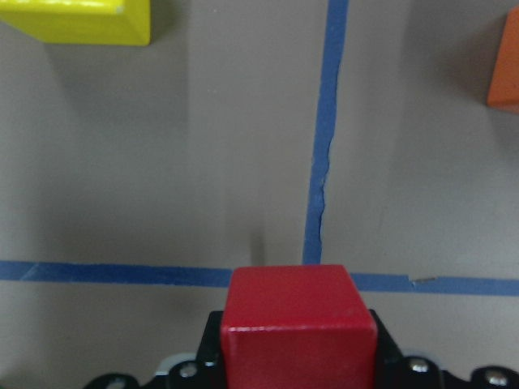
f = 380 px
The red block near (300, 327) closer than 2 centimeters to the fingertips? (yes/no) No
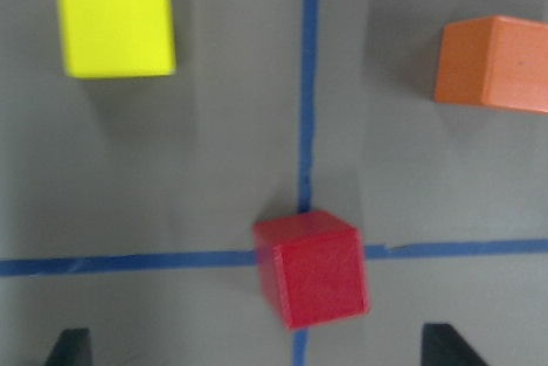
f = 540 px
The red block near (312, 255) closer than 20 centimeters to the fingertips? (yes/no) Yes
